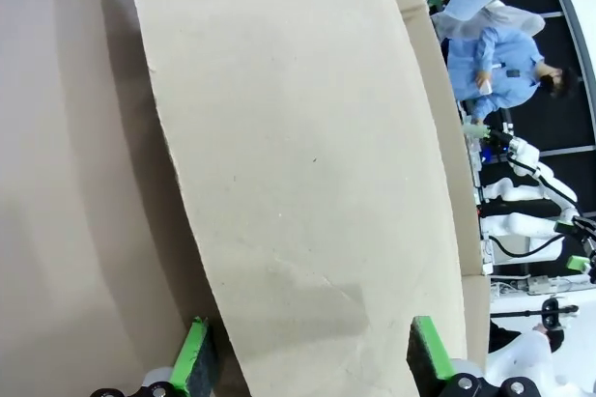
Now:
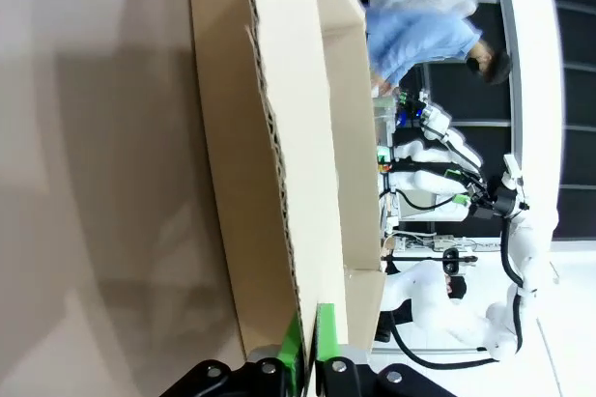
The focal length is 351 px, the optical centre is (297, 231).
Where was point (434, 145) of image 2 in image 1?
[525, 181]
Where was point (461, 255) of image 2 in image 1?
[561, 305]
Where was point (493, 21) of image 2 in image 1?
[561, 37]
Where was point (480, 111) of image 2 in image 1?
[564, 137]
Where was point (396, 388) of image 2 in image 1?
on the gripper
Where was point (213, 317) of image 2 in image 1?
out of view
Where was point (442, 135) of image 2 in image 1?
[534, 170]
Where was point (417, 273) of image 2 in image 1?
[519, 351]
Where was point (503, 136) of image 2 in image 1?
[590, 162]
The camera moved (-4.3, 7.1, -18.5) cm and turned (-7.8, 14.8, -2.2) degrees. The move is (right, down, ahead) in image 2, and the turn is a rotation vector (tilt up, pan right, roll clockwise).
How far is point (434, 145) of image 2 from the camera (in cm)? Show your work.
In image 1: (525, 181)
Lens distortion: too large to triangulate
Depth by eye ≈ 259.1 cm
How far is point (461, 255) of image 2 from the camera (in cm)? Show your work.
In image 1: (561, 305)
Lens distortion: too large to triangulate
Depth by eye ≈ 202.3 cm
